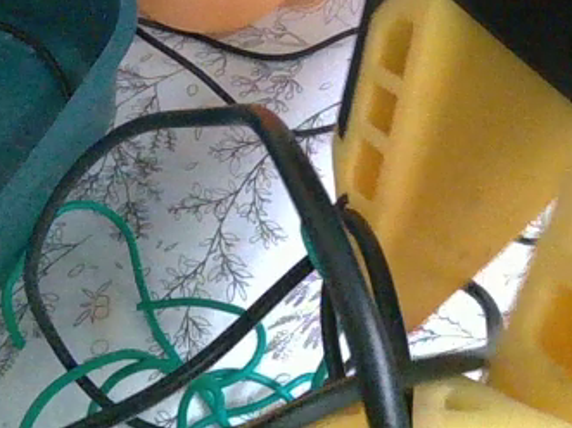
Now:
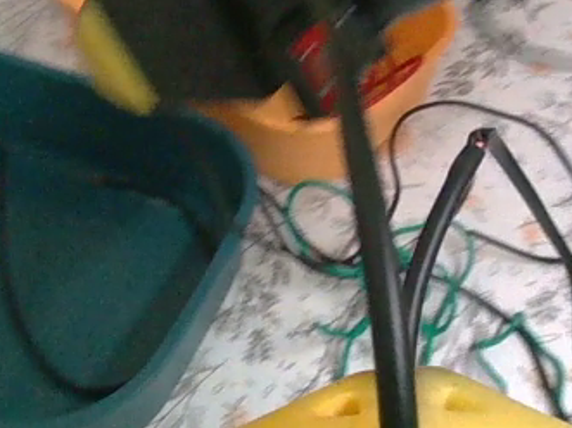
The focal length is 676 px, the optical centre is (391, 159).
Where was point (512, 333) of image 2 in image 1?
hidden
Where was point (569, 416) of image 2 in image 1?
[495, 315]
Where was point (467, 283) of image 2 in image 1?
hidden
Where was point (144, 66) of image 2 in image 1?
moved
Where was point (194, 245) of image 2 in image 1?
[50, 95]
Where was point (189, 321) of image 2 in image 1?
[29, 181]
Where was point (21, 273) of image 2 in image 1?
out of view
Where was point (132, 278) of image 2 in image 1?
out of view
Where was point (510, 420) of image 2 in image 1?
on the gripper
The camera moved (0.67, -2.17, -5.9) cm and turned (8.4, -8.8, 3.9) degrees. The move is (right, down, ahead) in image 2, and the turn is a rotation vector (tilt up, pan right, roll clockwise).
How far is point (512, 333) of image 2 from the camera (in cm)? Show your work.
In image 1: hidden, so can't triangulate
Depth ≈ 34.5 cm
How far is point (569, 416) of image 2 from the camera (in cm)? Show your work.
In image 1: (495, 315)
Lens distortion: small
Without the rotation = (495, 315) rotated by (-8.4, 8.8, -3.9) degrees = (628, 420)
Disparity in x = 628 - 569 = 59 px
Pixels from centre = 628 - 391 = 237 px
Depth = (focal length · move right - pixels from centre · move ahead) / disparity = (676 · 0.67 - 237 · (-5.9)) / 59 = (452.92 - (-1398.3)) / 59 = 1851.22 / 59 = 31.4 cm
